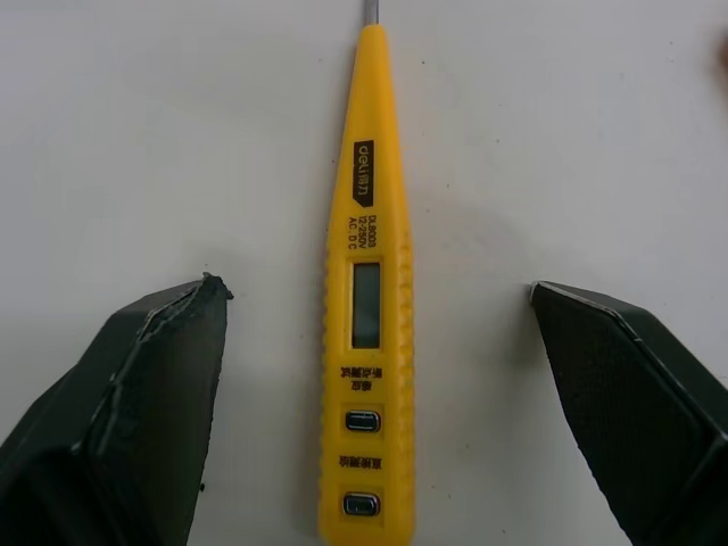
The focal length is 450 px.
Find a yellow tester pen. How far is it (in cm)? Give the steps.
Position in the image: (366, 342)
Edge pixels: (327, 273), (412, 273)
Span in pixels = 412 - 327 = 85 px
True span ≈ 1.7 cm
Depth = focal length * true span / span in pixels = 450 * 1.7 / 85 = 9.0 cm
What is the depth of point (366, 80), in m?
0.10
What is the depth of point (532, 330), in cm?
9.6
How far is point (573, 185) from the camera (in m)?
0.10
